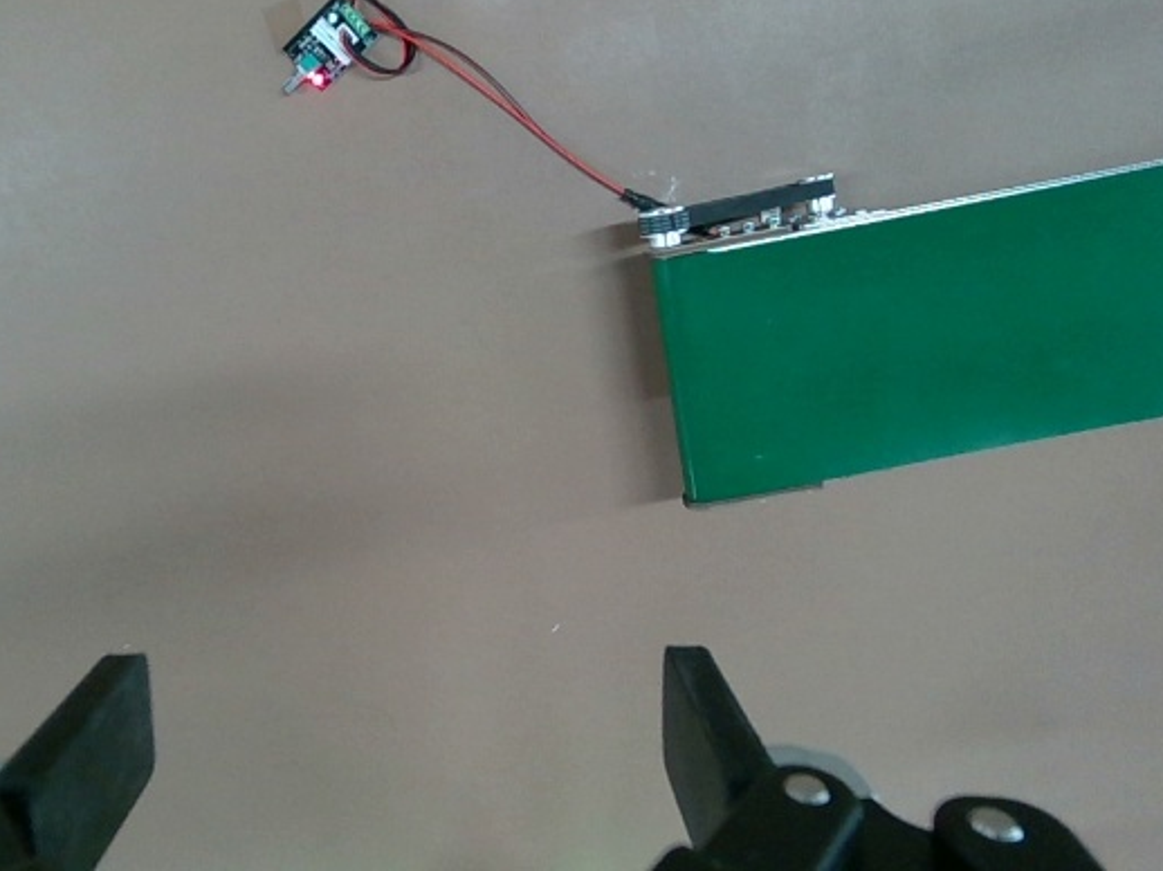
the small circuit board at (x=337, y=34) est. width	3.5 cm
